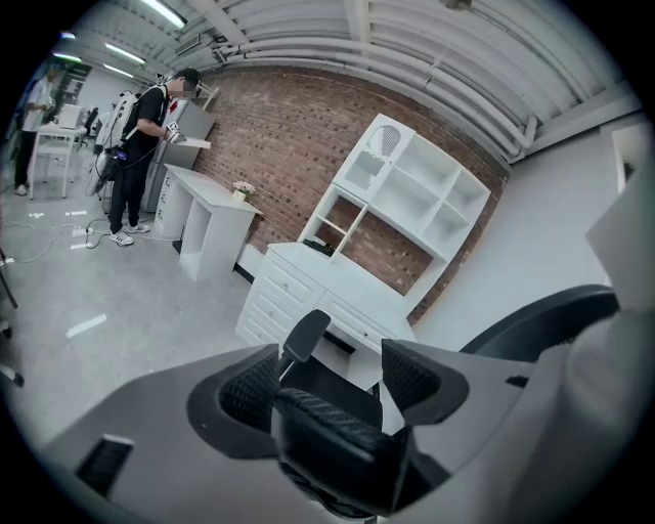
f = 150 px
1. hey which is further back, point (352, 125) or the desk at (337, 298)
Point (352, 125)
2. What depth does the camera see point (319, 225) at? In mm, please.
1303mm
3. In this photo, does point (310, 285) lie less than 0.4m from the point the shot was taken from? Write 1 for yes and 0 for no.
0
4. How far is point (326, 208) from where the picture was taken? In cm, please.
116.5cm
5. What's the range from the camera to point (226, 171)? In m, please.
1.442m
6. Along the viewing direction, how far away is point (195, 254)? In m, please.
1.221m
